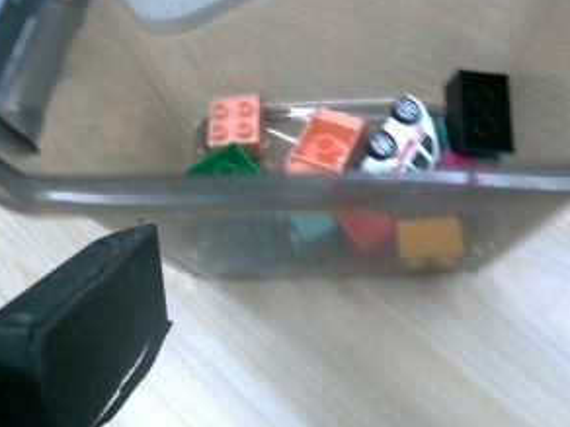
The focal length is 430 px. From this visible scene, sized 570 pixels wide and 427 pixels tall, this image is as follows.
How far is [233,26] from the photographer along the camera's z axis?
12.99 inches

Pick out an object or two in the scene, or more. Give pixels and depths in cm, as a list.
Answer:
- small white toy car [403,131]: 22.5 cm

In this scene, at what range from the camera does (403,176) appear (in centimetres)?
11.8

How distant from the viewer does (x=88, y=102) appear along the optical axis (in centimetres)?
20.5

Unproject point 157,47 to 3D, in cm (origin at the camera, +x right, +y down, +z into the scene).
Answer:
(-7.4, -9.8, 25.7)

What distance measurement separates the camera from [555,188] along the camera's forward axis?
110 millimetres

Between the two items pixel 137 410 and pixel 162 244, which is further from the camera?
pixel 137 410

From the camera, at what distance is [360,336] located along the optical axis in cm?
22.5

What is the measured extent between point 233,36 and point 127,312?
29.6 cm

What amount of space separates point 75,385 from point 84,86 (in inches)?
6.84

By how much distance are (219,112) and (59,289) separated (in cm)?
23.3

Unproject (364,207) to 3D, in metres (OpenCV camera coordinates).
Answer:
(0.023, -0.002, 0.121)

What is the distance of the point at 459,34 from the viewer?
0.815ft

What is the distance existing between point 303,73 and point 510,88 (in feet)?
0.474

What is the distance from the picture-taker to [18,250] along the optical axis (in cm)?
27.9

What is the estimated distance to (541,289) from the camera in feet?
0.725

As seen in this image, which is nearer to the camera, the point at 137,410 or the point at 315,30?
the point at 137,410

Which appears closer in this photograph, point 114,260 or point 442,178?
point 114,260
